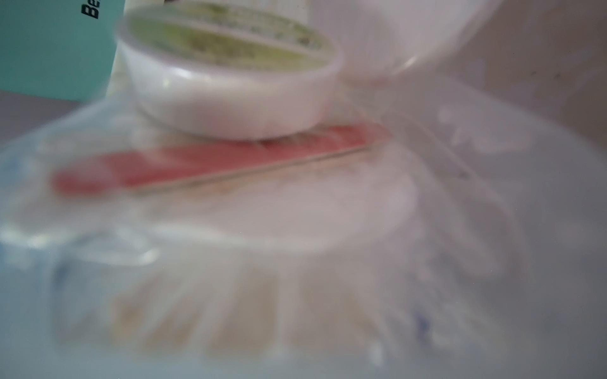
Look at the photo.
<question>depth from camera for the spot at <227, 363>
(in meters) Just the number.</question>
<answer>0.070</answer>
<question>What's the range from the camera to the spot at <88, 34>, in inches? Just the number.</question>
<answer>7.7</answer>
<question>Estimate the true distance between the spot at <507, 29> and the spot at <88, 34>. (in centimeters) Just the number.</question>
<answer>30.2</answer>
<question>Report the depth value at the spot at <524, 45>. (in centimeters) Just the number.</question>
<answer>7.4</answer>
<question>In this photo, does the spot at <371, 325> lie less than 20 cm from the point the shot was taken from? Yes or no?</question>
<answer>Yes</answer>
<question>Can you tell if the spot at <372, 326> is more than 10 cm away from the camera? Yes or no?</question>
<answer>No</answer>
